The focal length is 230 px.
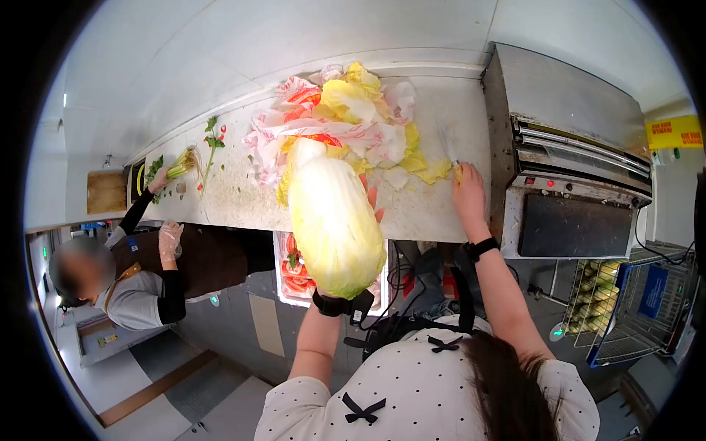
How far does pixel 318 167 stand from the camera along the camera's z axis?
25.3 cm

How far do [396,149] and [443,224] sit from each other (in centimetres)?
20.5

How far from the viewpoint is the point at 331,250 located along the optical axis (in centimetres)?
23.0

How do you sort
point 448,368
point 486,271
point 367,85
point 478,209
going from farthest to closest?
point 367,85 > point 478,209 > point 486,271 > point 448,368

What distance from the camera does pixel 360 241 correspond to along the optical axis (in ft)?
0.777

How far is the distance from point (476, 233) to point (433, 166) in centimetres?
19.7

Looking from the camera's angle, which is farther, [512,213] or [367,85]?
[367,85]

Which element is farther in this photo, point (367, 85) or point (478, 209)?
point (367, 85)

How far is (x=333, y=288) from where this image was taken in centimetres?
24.5

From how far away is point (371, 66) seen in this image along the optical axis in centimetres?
46.2

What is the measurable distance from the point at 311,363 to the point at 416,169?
1.507 ft

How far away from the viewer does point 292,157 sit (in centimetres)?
48.1

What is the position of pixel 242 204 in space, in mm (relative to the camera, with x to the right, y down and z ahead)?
(-414, -69, 653)

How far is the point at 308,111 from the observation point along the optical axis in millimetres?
444

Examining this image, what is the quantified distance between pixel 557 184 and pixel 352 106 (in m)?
0.470

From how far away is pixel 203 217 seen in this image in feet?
2.321

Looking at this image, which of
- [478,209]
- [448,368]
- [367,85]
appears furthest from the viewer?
[367,85]

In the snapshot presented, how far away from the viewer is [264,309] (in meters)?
1.719

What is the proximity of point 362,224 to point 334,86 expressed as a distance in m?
0.372

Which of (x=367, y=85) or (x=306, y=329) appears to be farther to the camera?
(x=367, y=85)

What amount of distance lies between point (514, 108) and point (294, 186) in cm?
38.4

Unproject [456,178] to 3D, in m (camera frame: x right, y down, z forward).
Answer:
(0.187, -0.102, 0.453)

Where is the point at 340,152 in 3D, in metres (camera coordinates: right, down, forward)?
(-0.070, -0.175, 0.516)
